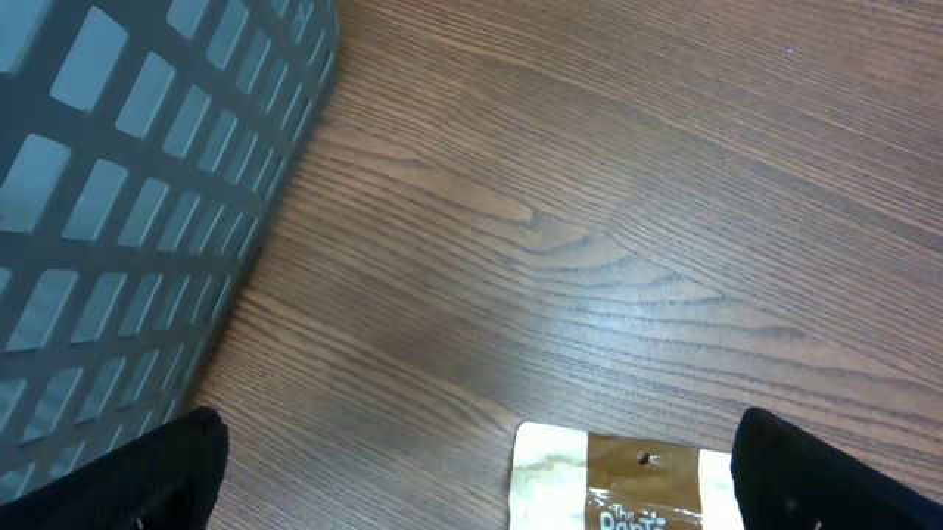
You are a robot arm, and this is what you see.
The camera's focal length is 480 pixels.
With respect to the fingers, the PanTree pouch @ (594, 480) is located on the right.
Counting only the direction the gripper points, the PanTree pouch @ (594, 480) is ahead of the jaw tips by 13 centimetres.
